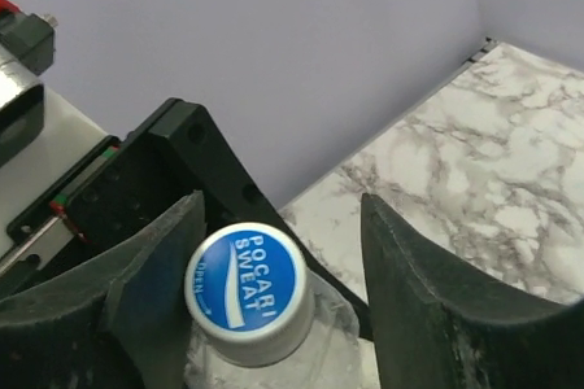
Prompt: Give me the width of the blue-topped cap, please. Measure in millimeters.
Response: 27mm

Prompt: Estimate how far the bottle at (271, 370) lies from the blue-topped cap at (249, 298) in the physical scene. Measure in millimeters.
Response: 32mm

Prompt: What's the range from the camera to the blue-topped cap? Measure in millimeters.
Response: 115mm

